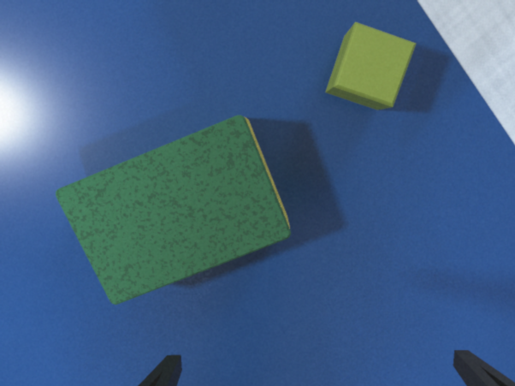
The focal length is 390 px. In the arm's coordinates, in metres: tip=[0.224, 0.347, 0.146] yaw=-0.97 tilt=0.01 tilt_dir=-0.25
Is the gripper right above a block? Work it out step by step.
Block: at (370, 67)
Where the gripper would land: (293, 247)
Error right in the image ≈ 0.036 m
Error up in the image ≈ 0.100 m
Image right, in the arm's axes = (cos(yaw), sin(yaw)) = (cos(-0.97), sin(-0.97)) = (0.565, -0.825)
Image up, in the arm's axes = (-sin(yaw), cos(yaw)) = (0.825, 0.565)
Move = error right · image right + error up · image up = 0.036 · (0.565, -0.825) + 0.100 · (0.825, 0.565) = (0.103, 0.027) m
Goal = tip + move = (0.224, 0.347) + (0.103, 0.027) = (0.327, 0.374) m
Length of the move = √(0.103² + 0.027²) = 0.106 m
Lined up (within 0.02 m)? 0.106 ≥ 0.02, so no
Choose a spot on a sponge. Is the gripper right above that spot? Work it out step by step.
Sponge: at (176, 210)
Where the gripper would land: (293, 247)
Error right in the image ≈ -0.061 m
Error up in the image ≈ 0.031 m
Image right, in the arm's axes = (cos(yaw), sin(yaw)) = (cos(-0.97), sin(-0.97)) = (0.565, -0.825)
Image up, in the arm's axes = (-sin(yaw), cos(yaw)) = (0.825, 0.565)
Move = error right · image right + error up · image up = -0.061 · (0.565, -0.825) + 0.031 · (0.825, 0.565) = (-0.009, 0.068) m
Goal = tip + move = (0.224, 0.347) + (-0.009, 0.068) = (0.215, 0.415) m
Length of the move = √((-0.009)² + 0.068²) = 0.069 m
Lined up (within 0.02 m)? 0.069 ≥ 0.02, so no
